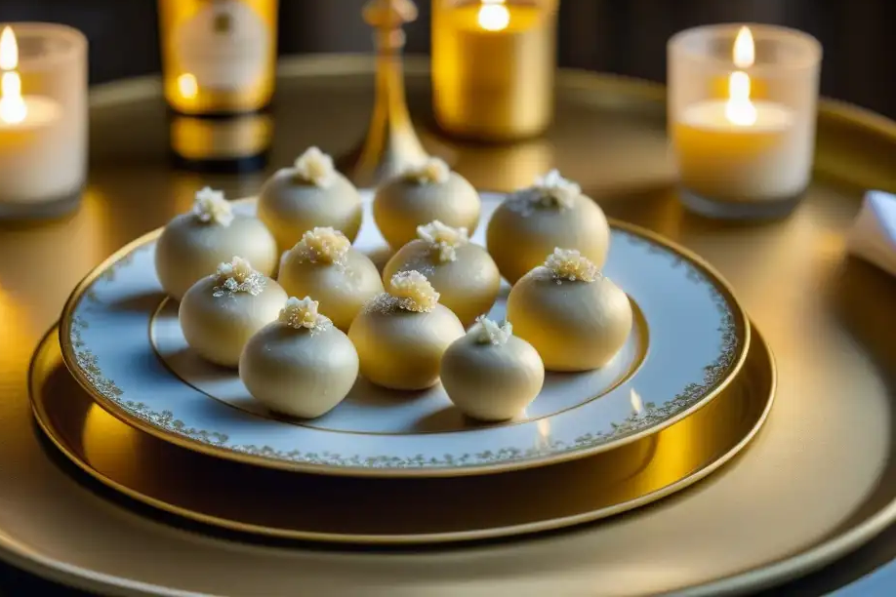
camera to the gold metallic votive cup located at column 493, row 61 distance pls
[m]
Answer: Around 1.179 m.
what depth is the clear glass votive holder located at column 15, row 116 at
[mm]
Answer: Approximately 1100 mm.
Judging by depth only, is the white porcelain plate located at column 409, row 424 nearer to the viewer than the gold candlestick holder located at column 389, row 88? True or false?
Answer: true
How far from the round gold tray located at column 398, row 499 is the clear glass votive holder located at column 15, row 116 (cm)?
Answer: 34.4 cm or so.
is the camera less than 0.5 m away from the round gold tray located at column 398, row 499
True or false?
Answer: false
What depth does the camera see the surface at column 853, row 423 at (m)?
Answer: The surface at column 853, row 423 sits about 0.902 m away.
